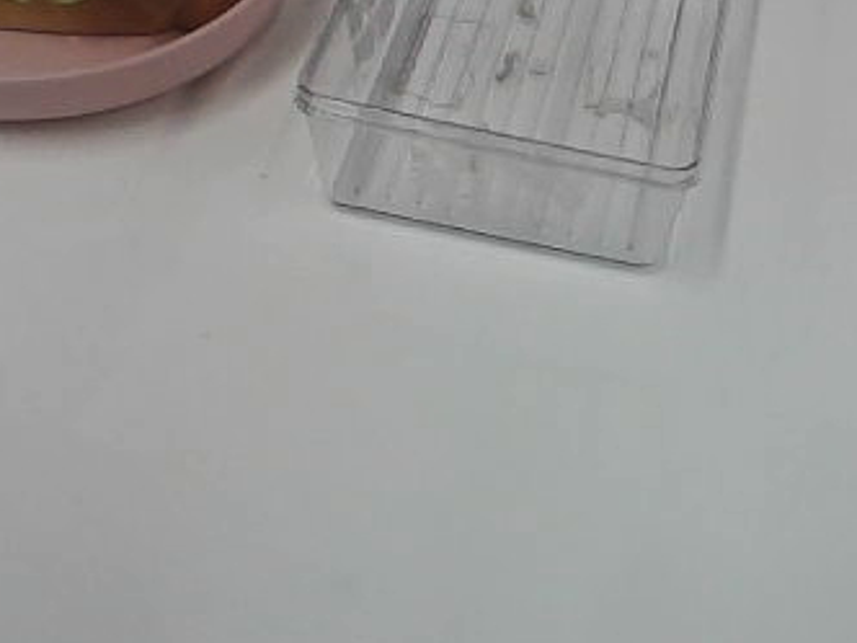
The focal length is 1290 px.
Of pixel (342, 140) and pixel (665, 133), pixel (665, 133) is lower.
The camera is 32.7 cm above the tabletop.
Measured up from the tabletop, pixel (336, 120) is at 4.1 cm.
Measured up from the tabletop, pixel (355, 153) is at 2.7 cm.
